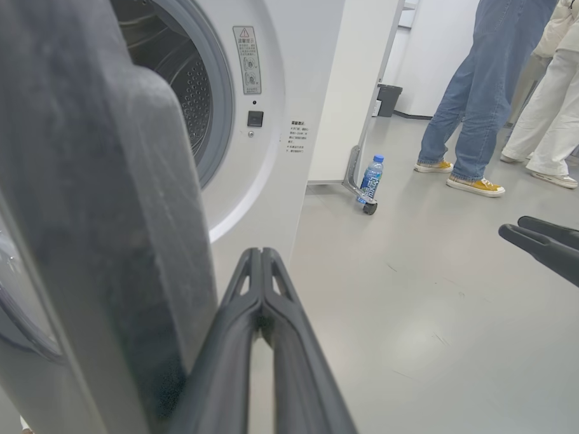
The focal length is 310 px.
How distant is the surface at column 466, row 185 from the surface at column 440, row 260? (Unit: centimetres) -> About 83.9 centimetres, straight-line.
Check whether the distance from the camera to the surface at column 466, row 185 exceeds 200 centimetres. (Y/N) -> N
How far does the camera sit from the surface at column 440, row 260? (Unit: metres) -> 1.056 metres from the camera.
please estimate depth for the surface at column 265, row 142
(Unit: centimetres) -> Its depth is about 43.4 centimetres.
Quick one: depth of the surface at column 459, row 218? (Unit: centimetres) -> The depth is 136.9 centimetres.
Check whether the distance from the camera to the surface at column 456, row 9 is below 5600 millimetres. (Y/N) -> Y
